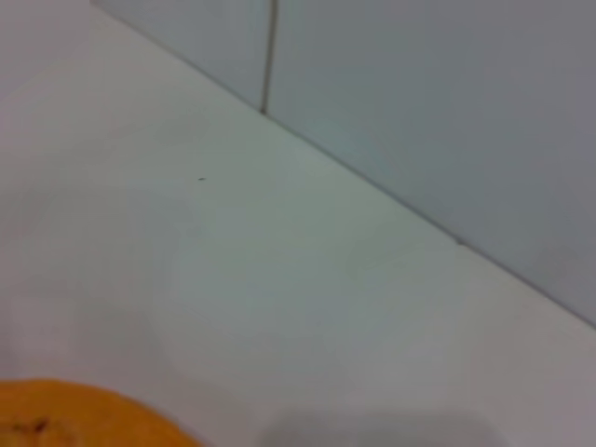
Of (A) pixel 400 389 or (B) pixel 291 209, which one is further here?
(B) pixel 291 209

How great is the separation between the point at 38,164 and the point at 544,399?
265 millimetres

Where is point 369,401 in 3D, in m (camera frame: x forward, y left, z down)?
(0.233, -0.027, 0.073)

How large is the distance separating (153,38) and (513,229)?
0.836 feet

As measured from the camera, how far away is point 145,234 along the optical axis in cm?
27.0

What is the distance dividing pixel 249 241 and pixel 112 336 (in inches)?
3.08

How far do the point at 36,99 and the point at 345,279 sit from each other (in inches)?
7.98

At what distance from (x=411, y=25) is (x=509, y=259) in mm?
125

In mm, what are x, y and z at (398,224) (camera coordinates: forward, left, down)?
(303, -50, 0)

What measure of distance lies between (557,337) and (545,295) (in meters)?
0.02

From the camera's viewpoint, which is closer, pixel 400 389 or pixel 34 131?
pixel 400 389

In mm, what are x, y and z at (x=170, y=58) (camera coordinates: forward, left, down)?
(367, 86, -108)

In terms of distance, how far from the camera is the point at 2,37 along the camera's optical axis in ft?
1.16

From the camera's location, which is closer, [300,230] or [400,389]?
[400,389]

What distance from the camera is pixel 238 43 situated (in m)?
0.32

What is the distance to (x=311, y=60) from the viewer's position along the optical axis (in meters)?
0.29

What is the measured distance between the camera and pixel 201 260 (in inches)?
10.46

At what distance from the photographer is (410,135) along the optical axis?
0.28 metres

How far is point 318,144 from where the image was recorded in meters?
0.33

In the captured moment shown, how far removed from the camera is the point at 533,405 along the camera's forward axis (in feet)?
0.80

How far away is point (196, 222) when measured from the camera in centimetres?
28.1
